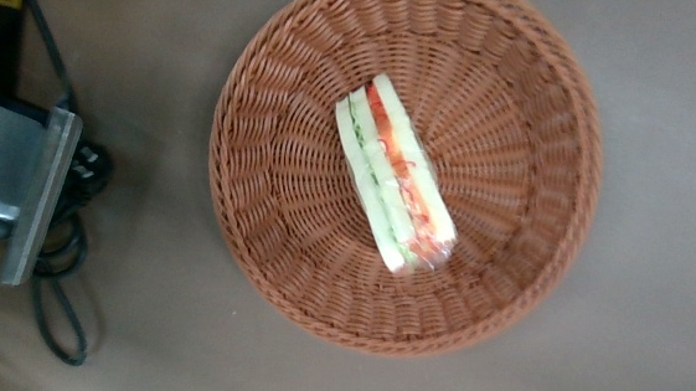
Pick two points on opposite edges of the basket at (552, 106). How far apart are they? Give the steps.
Actual size: about 28.7 cm
Opposite edges: (211, 187), (598, 132)
Apparent size = sqrt((598 - 211)^2 + (187 - 132)^2) = 391 px
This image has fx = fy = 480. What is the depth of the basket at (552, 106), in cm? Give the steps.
Depth = focal length * actual size / apparent size = 480 * 28.7 / 391 = 35.2 cm
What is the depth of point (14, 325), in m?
0.486
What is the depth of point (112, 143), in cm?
42.0
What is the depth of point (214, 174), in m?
0.368
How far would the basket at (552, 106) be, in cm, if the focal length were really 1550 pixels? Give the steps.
Depth = focal length * actual size / apparent size = 1550 * 28.7 / 391 = 113.8 cm
